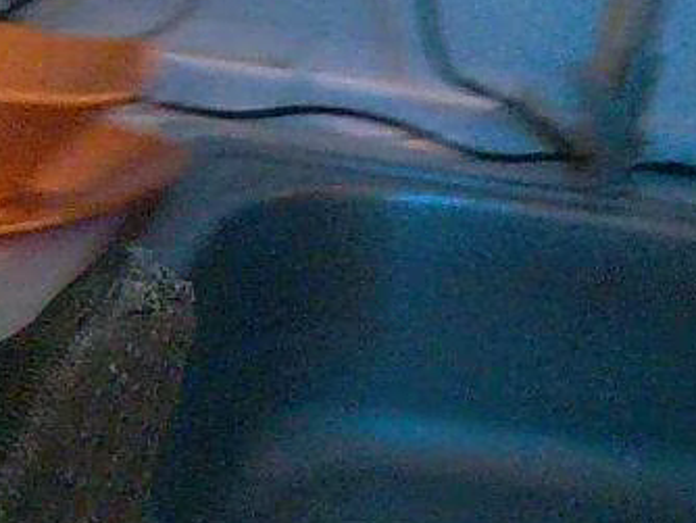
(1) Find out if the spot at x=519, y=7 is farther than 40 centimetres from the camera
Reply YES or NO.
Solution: YES
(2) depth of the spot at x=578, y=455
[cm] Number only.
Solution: 50.4
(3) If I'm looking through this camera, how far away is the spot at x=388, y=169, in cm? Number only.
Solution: 48.8
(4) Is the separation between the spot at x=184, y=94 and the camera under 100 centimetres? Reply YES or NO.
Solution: YES
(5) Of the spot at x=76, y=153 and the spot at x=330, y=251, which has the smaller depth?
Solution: spot at x=76, y=153
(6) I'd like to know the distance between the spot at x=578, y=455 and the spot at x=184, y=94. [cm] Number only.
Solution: 32.5
